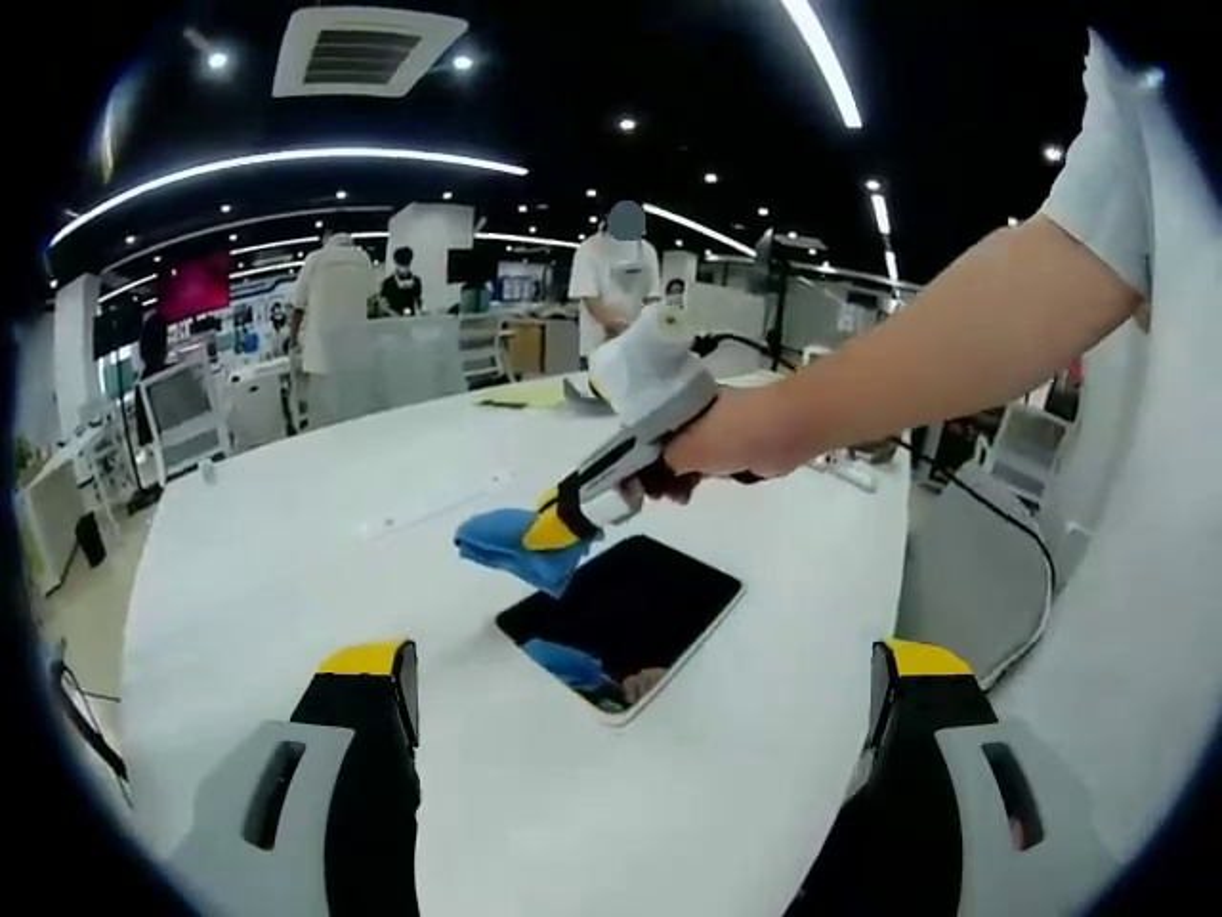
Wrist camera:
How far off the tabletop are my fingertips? The tips are 19.6 cm up.
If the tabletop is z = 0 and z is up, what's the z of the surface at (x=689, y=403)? Its height is 23.0 cm.
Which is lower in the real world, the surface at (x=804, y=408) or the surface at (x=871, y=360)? The surface at (x=804, y=408) is lower.
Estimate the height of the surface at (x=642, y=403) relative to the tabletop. Its height is 22.7 cm.
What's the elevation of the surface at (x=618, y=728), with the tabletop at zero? It's 0.0 cm up.
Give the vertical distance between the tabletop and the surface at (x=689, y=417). Its height is 22.0 cm.
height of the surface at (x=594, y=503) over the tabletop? Its height is 15.7 cm.
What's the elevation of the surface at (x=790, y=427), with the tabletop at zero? It's 22.7 cm up.
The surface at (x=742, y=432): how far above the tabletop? Its height is 21.8 cm.
